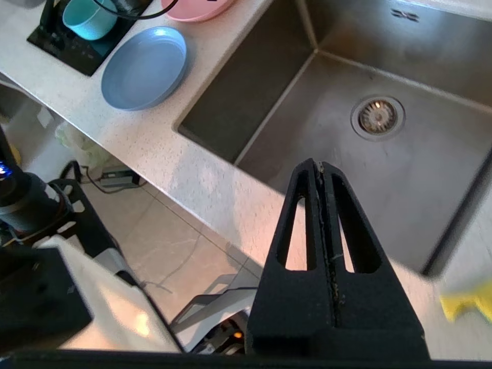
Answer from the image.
### Which horizontal direction should the round drain be moved so that it is in the centre of the image, not off to one side?
left

### Is the round drain less broad than 10 inches? Answer yes or no.
yes

